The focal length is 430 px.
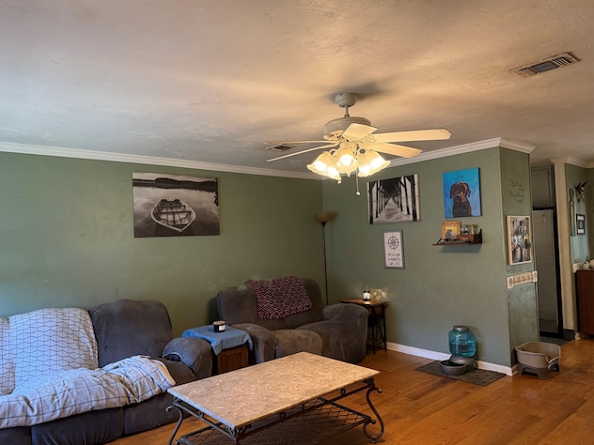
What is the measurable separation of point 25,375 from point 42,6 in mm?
2971

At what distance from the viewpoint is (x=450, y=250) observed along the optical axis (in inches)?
187

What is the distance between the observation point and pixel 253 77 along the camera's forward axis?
7.87 ft

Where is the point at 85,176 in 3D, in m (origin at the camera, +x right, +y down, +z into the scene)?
(-2.07, -0.46, 4.21)

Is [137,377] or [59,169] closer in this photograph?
[137,377]

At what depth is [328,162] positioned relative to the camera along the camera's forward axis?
268 cm

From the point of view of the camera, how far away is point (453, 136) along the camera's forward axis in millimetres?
4103

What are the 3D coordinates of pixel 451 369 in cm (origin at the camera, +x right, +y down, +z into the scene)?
(153, 146, 426)

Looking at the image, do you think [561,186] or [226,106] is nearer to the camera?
[226,106]

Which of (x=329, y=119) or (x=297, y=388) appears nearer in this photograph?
(x=297, y=388)

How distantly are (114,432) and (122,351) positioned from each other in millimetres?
870

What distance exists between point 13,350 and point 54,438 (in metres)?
1.01

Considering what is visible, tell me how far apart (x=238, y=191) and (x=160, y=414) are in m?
2.74

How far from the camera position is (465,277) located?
4611mm

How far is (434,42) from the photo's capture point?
2.04 meters

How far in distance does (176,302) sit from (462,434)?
3.05 m

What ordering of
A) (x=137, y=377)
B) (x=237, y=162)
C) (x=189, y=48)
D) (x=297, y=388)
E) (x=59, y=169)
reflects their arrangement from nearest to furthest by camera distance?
(x=189, y=48), (x=297, y=388), (x=137, y=377), (x=59, y=169), (x=237, y=162)

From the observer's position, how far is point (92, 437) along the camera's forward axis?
3002 mm

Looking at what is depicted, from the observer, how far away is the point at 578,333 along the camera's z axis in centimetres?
568

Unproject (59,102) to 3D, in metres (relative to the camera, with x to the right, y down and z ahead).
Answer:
(-1.51, -0.76, 2.73)

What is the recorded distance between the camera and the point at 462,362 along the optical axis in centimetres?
437

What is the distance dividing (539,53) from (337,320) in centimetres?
356

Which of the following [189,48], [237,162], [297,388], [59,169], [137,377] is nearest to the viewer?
[189,48]
